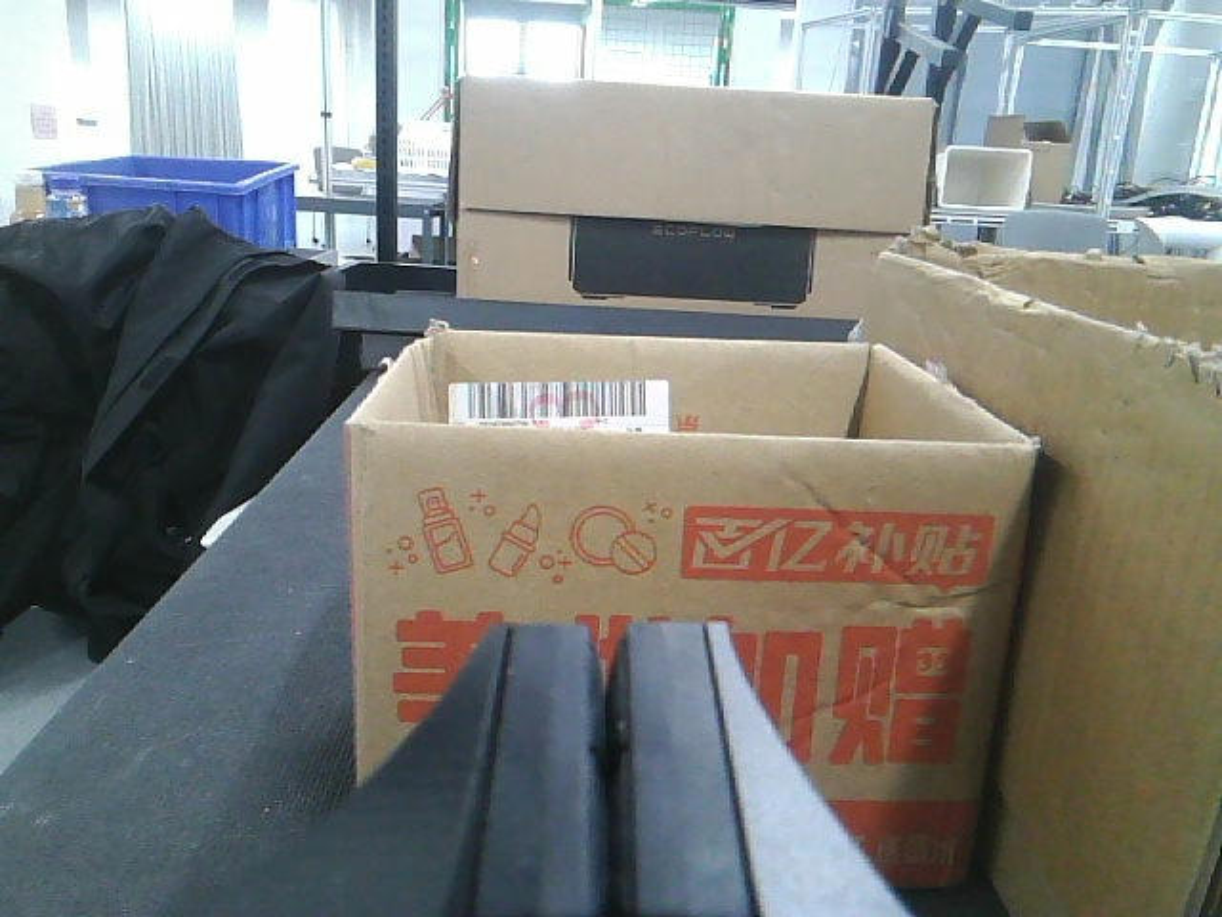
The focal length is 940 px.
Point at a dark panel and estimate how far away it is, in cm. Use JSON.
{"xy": [686, 256], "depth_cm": 93.5}
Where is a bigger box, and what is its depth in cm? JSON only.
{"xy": [686, 144], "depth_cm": 91.0}
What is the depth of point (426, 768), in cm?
7.8
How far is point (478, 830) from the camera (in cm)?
7.0
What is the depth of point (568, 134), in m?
0.903
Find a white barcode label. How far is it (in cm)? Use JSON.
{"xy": [558, 400], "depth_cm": 40.7}
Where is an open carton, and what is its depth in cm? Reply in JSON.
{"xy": [686, 574], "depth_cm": 27.3}
